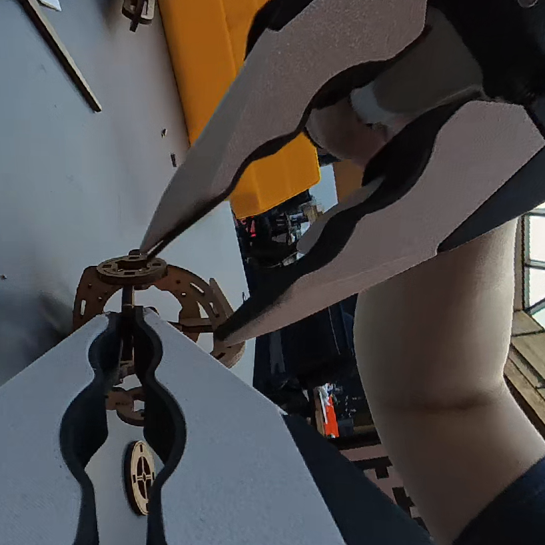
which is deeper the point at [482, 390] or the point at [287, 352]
the point at [287, 352]
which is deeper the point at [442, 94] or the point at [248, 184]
the point at [248, 184]
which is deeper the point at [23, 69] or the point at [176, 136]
the point at [176, 136]
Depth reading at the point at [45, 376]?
0.096 m
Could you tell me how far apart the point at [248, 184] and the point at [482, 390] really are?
0.243 m
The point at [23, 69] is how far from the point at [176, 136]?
0.265 m
